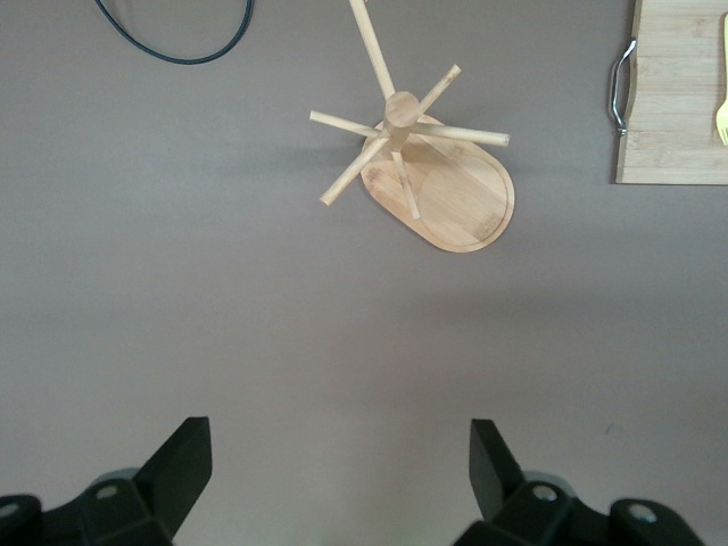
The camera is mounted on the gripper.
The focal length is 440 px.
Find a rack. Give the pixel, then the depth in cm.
<438, 171>, 58.4 cm

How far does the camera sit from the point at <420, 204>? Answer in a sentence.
It's 59.1 cm away.

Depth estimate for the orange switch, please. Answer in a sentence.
I can't find the orange switch in this picture.

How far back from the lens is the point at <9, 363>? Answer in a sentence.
I'd say 64.3 cm.

